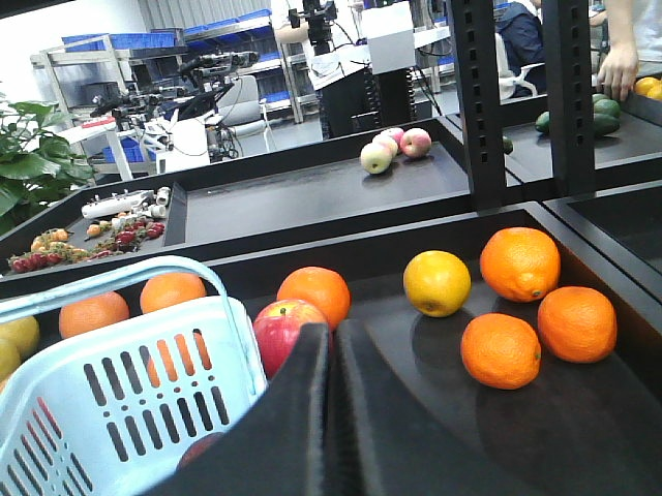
**If both were identical tools, which would look larger to this wrist camera, the lemon at x=435, y=278 or the red apple at x=375, y=159?**
the lemon

**Where should a robot be, left or right of the basket at x=88, y=428, to push it away from the side edge of the picture it's nearest?**
left

**To bring the lemon at x=435, y=278 to the middle of the view, should the viewport pan left or right?**
right

**Suppose someone insists the lemon at x=435, y=278 is not closer to the camera than the red apple at x=375, y=159. Are they wrong or right?**
wrong

